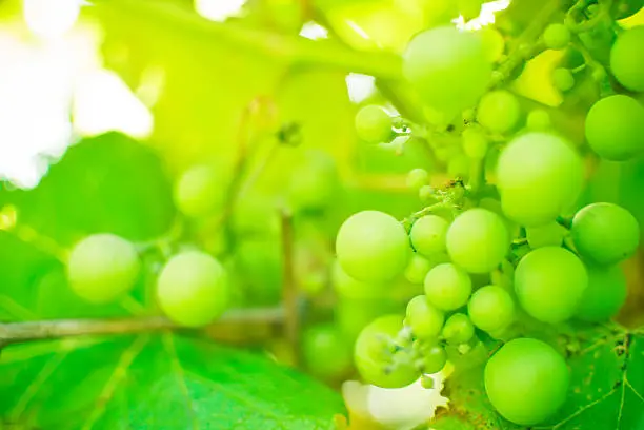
What's the minimum gripper opening that fits around the green grape at (x=538, y=178) in inches? Digits only.
0.5
What's the minimum gripper opening that fits around the small grape at (x=526, y=380) in inches? Digits only.
0.5
i need the depth for the small grape at (x=526, y=380)
Give it in inches. Digits only.
7.0
